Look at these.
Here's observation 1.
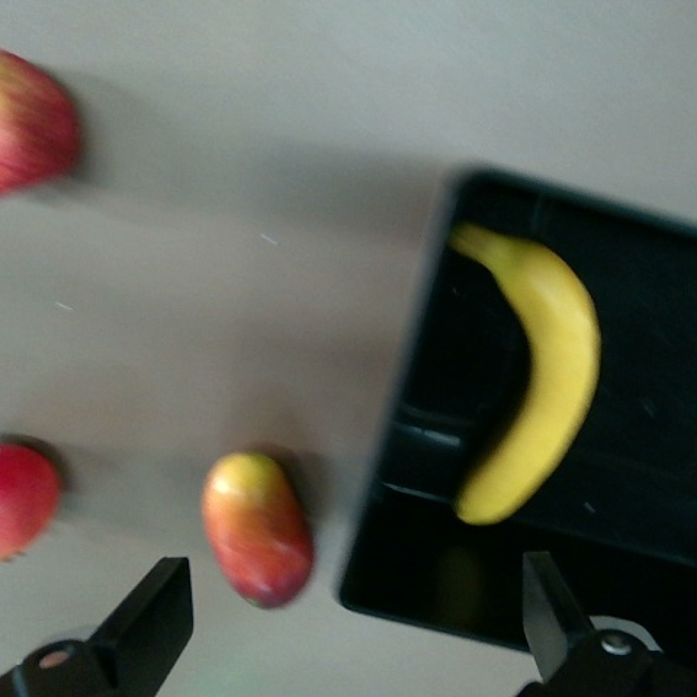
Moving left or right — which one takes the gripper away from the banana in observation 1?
Left
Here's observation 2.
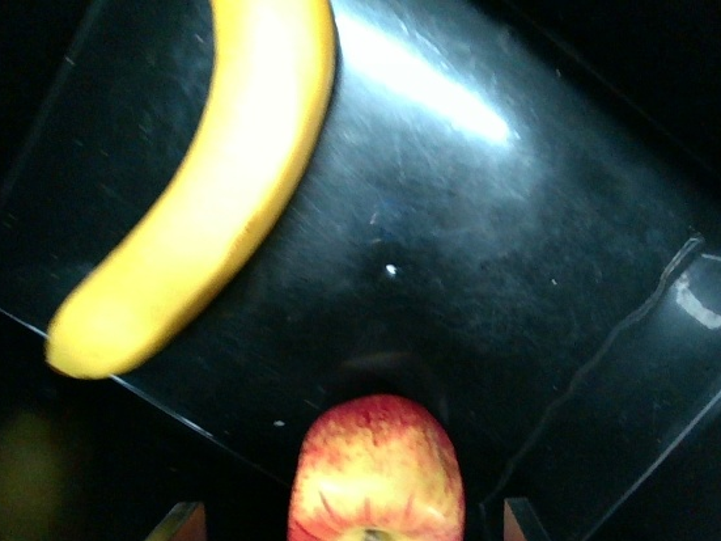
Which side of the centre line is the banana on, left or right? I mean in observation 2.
Left
